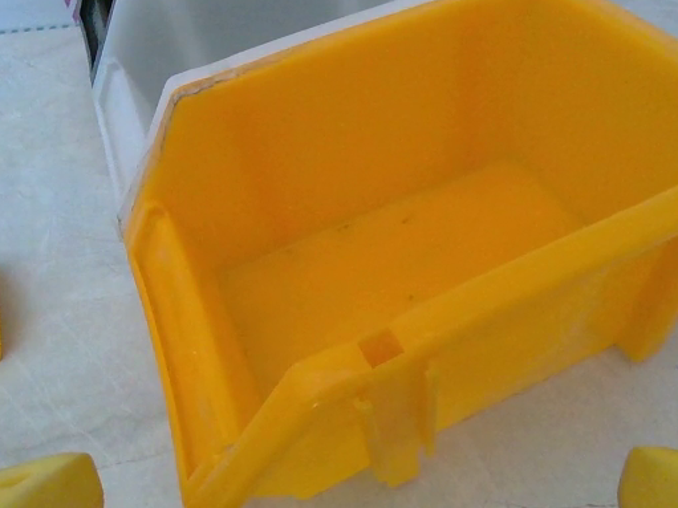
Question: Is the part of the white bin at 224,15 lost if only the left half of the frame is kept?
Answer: No

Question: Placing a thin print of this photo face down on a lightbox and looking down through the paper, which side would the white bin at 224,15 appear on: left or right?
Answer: Right

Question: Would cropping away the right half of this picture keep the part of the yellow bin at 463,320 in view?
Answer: No

